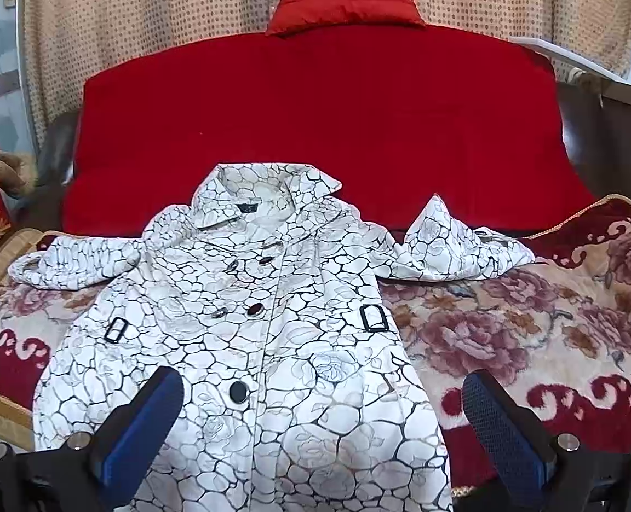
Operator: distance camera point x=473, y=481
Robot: 24.5 cm
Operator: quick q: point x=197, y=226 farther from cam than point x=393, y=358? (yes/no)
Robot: Yes
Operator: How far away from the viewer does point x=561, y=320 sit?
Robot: 39.0 cm
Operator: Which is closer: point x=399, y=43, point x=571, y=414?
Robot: Point x=571, y=414
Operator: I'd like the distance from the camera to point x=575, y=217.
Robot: 57.0 cm
